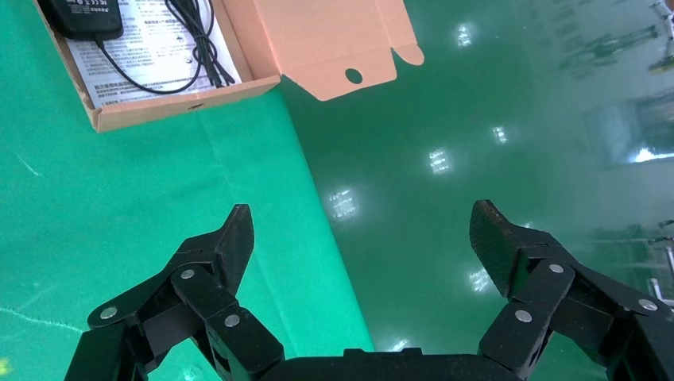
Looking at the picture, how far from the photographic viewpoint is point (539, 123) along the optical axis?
27.74 inches

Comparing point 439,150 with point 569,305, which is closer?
point 569,305

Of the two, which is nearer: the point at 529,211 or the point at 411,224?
the point at 411,224

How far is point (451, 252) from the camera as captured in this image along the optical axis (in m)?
0.586

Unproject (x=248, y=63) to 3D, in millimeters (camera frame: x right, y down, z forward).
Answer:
(-104, -150, 396)

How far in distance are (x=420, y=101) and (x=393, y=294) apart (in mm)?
314

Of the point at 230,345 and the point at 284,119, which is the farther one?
the point at 284,119

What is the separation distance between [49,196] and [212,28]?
0.231 m

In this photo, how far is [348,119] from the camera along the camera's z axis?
48.7 cm

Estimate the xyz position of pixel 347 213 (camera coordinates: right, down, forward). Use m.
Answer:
(0.011, 0.026, 0.467)

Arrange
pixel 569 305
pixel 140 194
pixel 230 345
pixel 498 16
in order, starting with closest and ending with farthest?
pixel 230 345, pixel 569 305, pixel 140 194, pixel 498 16

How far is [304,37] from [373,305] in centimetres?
35.0

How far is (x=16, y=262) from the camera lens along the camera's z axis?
26.7 cm

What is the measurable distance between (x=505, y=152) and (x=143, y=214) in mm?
615

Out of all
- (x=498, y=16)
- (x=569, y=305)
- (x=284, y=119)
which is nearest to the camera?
(x=569, y=305)

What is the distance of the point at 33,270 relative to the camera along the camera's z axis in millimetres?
273

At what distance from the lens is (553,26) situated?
73.7cm

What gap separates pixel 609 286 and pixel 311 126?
38.8 cm

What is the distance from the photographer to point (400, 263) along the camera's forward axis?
513 mm

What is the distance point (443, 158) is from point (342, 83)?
0.257m

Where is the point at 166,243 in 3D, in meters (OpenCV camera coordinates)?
(-0.166, 0.047, 0.332)

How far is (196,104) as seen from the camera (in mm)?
335

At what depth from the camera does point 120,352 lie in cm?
7.6
